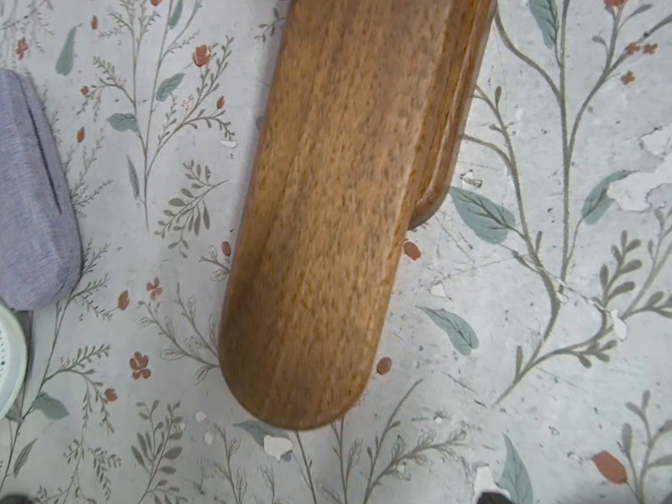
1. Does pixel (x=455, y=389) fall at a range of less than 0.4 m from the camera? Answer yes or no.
yes
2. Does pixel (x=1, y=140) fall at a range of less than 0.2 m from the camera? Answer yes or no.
no
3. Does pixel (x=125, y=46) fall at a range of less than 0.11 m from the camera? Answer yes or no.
no
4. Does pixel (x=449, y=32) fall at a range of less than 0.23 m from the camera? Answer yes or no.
yes
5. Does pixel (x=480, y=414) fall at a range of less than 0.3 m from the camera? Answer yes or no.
yes
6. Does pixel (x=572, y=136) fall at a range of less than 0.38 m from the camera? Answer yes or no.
yes
